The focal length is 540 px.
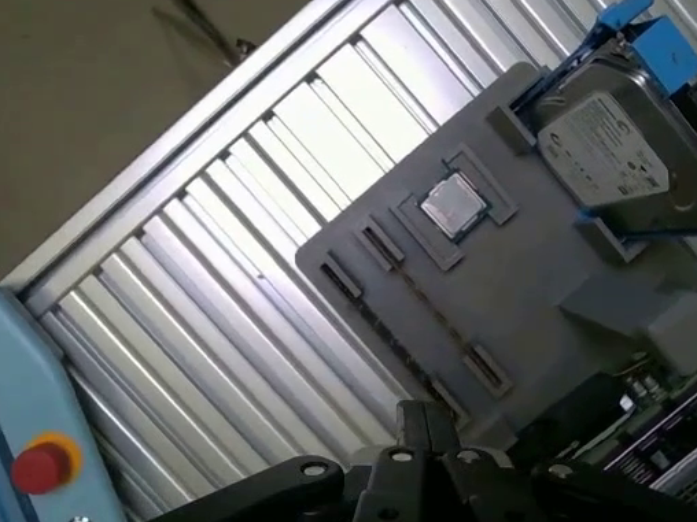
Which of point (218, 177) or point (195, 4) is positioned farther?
point (195, 4)

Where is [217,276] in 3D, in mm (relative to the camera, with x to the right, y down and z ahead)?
(-90, 11, 381)

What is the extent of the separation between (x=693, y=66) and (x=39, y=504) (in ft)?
1.444

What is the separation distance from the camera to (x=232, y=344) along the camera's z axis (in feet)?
1.255

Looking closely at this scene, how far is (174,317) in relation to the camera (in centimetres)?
38.4

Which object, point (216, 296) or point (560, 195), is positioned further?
point (216, 296)

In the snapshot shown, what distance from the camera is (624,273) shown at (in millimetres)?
358

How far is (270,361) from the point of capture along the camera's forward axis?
15.02 inches

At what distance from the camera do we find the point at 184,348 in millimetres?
385

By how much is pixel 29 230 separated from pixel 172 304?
966 millimetres

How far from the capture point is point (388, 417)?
0.378 metres

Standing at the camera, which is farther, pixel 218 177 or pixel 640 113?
pixel 218 177

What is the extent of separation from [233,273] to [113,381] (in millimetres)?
115

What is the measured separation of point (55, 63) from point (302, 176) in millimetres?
1025

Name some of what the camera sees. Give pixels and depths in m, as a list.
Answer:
- gray holder (548, 277): 0.360 m
- ram (678, 433): 0.337 m

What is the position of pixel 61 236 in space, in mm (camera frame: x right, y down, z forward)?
(-195, -17, 381)

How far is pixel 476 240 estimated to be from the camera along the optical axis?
0.361m

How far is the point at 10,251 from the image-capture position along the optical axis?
3.870 feet
